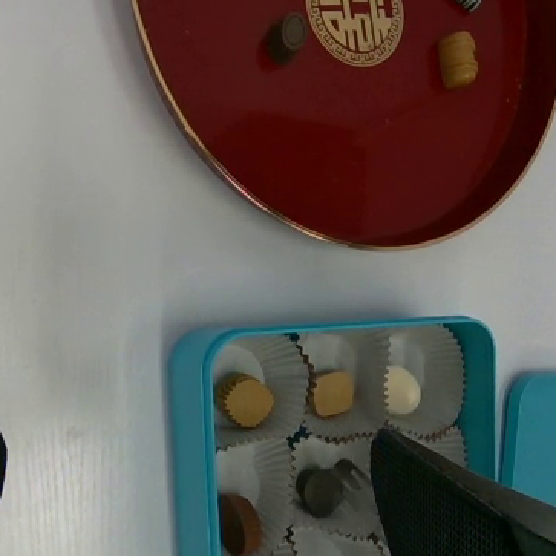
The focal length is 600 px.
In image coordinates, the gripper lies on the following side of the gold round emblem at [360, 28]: left.
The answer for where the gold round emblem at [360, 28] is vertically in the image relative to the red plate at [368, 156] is up.
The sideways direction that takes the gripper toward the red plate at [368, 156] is right.
